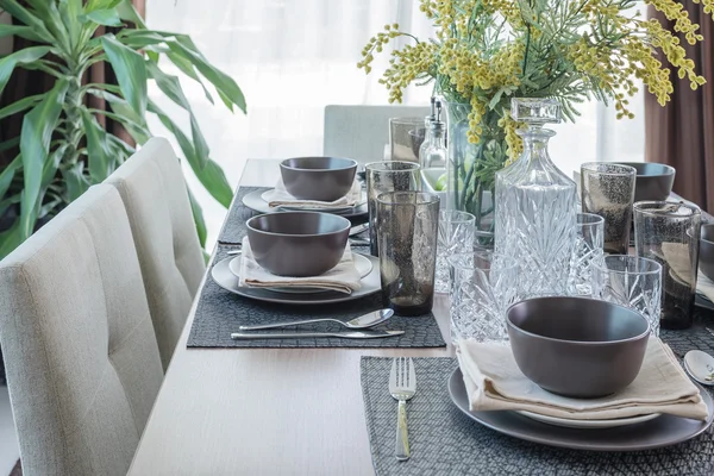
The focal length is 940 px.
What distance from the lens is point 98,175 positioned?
2689mm

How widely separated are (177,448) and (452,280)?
16.2 inches

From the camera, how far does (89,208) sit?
140 centimetres

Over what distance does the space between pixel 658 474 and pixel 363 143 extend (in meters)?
2.05

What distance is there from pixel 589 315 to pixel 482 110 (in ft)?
1.55

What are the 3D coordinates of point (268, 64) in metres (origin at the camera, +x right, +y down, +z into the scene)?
(-0.36, -0.70, 3.79)

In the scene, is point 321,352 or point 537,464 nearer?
point 537,464

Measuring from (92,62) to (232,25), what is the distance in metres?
0.94

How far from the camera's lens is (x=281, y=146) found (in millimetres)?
3869

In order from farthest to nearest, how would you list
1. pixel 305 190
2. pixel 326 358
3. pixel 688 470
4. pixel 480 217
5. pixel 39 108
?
pixel 39 108 > pixel 305 190 > pixel 480 217 > pixel 326 358 > pixel 688 470

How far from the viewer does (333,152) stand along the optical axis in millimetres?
2770

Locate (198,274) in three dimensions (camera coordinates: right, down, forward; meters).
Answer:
(-0.35, 0.08, 2.07)

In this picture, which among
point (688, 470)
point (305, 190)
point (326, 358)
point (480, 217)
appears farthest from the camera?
point (305, 190)

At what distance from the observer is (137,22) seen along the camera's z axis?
3.01 m

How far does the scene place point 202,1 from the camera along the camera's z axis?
3.71 meters

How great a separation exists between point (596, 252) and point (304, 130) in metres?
2.65

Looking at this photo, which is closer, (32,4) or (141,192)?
(141,192)

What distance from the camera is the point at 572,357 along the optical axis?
2.90 feet

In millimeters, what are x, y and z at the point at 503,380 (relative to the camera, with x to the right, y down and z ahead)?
(148, 143, 946)

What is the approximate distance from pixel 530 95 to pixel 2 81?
5.42 feet

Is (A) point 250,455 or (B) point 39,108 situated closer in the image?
(A) point 250,455

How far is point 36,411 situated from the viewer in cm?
111

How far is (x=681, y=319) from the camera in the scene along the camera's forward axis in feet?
4.01
